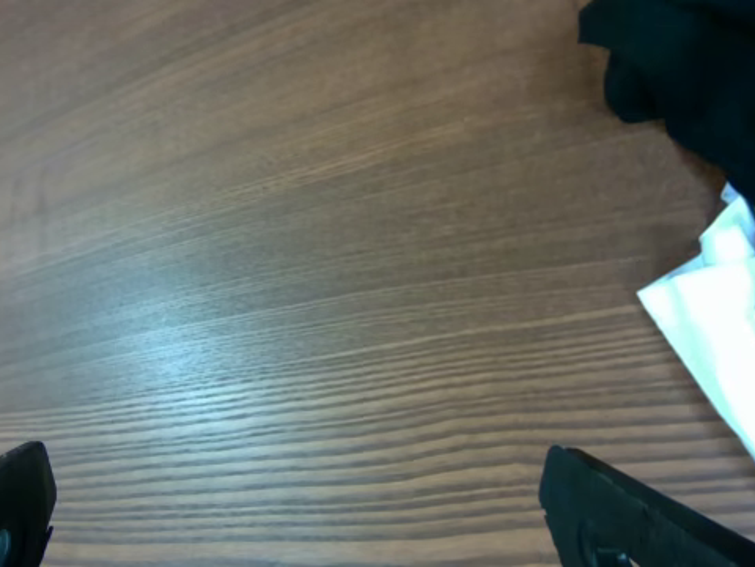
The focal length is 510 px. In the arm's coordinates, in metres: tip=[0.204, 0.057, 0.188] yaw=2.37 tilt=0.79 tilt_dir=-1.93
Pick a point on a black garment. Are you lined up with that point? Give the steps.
Black garment: pixel (721, 79)
Going straight down, the gripper lands at: (449, 442)
Offset right in the picture ~ 0.143 m
Offset up in the picture ~ 0.168 m
Picture right, in the arm's axes = (cos(yaw), sin(yaw)) = (cos(2.37), sin(2.37)) = (-0.717, 0.697)
Picture up, in the arm's axes = (-sin(yaw), cos(yaw)) = (-0.697, -0.717)
Move = offset right * picture right + offset up * picture up = 0.143 * (-0.717, 0.697) + 0.168 * (-0.697, -0.717) = (-0.220, -0.021) m
New position = tip + move = (0.204, 0.057) + (-0.220, -0.021) = (-0.016, 0.036) m
Length of the move = sqrt((-0.220)**2 + (-0.021)**2) = 0.221 m
Lined up (within 0.02 m)? 0.221 >= 0.02, so no
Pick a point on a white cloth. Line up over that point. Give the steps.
White cloth: pixel (738, 340)
Going straight down, the gripper lands at: (449, 442)
Offset right in the picture ~ 0.131 m
Offset up in the picture ~ 0.045 m
Picture right, in the arm's axes = (cos(yaw), sin(yaw)) = (cos(2.37), sin(2.37)) = (-0.717, 0.697)
Picture up, in the arm's axes = (-sin(yaw), cos(yaw)) = (-0.697, -0.717)
Move = offset right * picture right + offset up * picture up = 0.131 * (-0.717, 0.697) + 0.045 * (-0.697, -0.717) = (-0.125, 0.059) m
New position = tip + move = (0.204, 0.057) + (-0.125, 0.059) = (0.079, 0.116) m
Length of the move = sqrt((-0.125)**2 + 0.059**2) = 0.138 m
Lined up already (within 0.02 m)? 0.138 >= 0.02, so no
